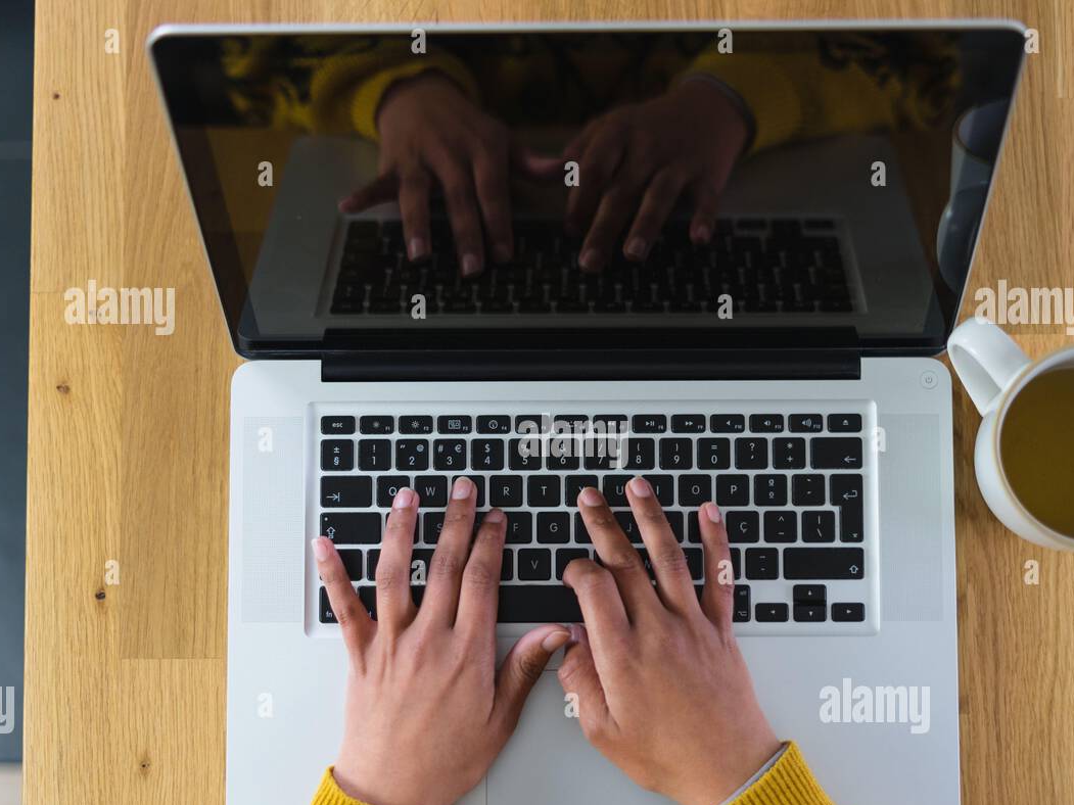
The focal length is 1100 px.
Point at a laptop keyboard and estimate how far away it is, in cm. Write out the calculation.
Pixel: (679, 455)
Endpoints: (316, 478), (870, 518)
Size in pixels = sqrt((870 - 316)**2 + (518 - 478)**2) = 555 px
Actual size ~ 27.8 cm
Distance = focal length * actual size / size in pixels = 1100 * 27.8 / 555 = 55.1 cm
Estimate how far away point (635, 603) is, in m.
0.550
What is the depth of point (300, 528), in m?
0.548
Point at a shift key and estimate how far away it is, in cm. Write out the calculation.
Pixel: (825, 562)
Endpoints: (785, 562), (864, 562)
Size in pixels = 864 - 785 = 79 px
Actual size ~ 3.9 cm
Distance = focal length * actual size / size in pixels = 1100 * 3.9 / 79 = 54.3 cm
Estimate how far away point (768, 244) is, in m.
0.481
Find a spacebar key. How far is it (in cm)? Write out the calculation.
Pixel: (538, 605)
Endpoints: (499, 604), (577, 606)
Size in pixels = sqrt((577 - 499)**2 + (606 - 604)**2) = 78 px
Actual size ~ 3.9 cm
Distance = focal length * actual size / size in pixels = 1100 * 3.9 / 78 = 55.0 cm
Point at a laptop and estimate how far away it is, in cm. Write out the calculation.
Pixel: (601, 367)
Endpoints: (189, 194), (946, 513)
Size in pixels = sqrt((946 - 189)**2 + (513 - 194)**2) = 821 px
Actual size ~ 40.3 cm
Distance = focal length * actual size / size in pixels = 1100 * 40.3 / 821 = 54.0 cm
